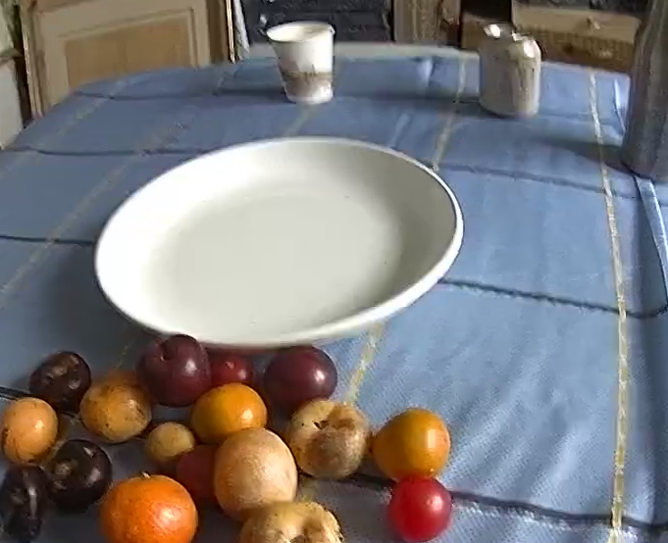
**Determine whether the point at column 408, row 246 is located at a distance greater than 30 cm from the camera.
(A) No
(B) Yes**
(B)

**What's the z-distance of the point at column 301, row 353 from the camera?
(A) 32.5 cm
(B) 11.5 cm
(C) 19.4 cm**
(A)

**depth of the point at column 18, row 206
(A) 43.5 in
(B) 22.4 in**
(B)

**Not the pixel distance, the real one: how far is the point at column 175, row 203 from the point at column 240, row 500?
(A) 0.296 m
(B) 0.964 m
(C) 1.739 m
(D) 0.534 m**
(A)

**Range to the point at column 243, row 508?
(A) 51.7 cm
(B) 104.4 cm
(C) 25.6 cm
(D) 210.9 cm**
(C)

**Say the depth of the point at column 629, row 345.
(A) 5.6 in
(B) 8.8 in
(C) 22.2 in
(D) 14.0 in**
(D)

